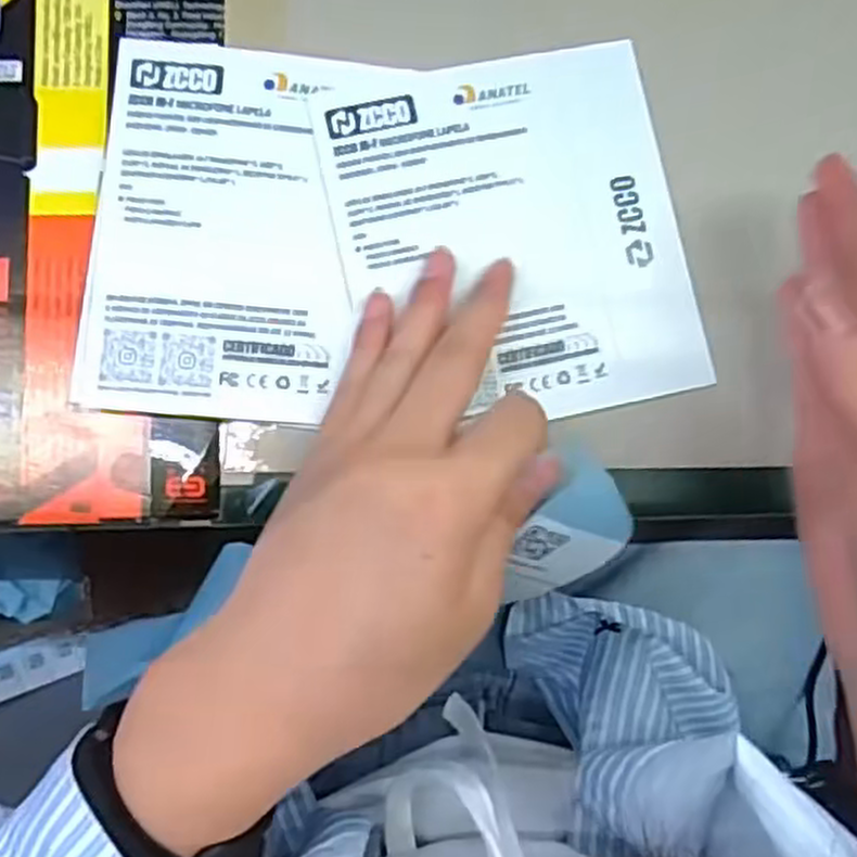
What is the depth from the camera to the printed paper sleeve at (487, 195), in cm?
27.5
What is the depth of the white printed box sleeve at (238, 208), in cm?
27.0
